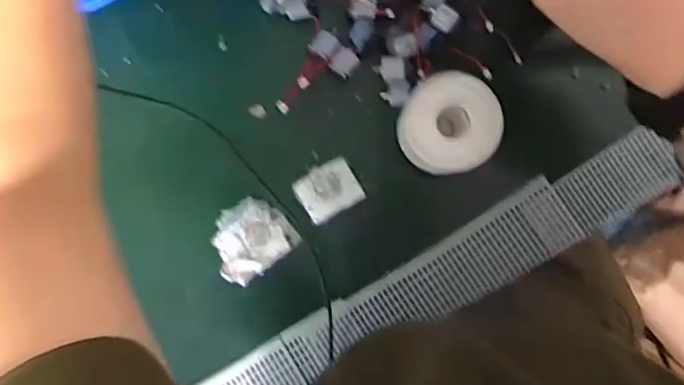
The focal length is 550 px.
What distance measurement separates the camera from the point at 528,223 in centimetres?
42.6

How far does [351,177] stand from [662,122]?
8.58 inches

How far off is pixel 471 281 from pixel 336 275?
124 millimetres

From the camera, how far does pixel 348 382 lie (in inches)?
11.87

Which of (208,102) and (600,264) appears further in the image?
(600,264)

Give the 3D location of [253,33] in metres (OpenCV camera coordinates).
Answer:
(-0.075, -0.135, 0.466)

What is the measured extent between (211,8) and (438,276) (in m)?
0.284

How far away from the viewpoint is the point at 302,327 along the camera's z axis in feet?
1.436

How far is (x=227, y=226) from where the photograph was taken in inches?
17.20

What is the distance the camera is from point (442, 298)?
429 mm

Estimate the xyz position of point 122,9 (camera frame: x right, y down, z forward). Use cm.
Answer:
(-17.1, -14.2, 42.5)

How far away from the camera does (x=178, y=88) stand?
461 millimetres

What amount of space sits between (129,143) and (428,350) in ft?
0.932

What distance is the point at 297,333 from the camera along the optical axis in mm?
436

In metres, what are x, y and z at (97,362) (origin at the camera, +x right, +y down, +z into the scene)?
(-0.098, 0.068, 0.220)

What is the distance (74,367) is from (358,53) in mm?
293

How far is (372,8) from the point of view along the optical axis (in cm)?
41.6

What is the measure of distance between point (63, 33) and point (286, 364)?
0.284 m

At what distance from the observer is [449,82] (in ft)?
1.193

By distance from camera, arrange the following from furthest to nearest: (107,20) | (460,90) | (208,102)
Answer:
(208,102), (107,20), (460,90)

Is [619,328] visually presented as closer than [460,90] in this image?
No

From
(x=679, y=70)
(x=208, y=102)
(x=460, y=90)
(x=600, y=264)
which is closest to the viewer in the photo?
(x=679, y=70)

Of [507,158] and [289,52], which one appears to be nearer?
[289,52]
